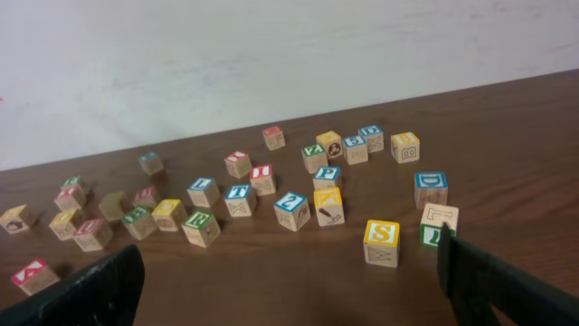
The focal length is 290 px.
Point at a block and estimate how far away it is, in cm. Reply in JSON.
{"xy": [383, 231], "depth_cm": 27.7}
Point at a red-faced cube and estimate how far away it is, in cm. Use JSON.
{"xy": [262, 180], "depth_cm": 40.3}
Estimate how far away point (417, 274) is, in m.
0.265
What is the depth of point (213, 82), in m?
0.596
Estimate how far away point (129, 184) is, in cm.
53.2
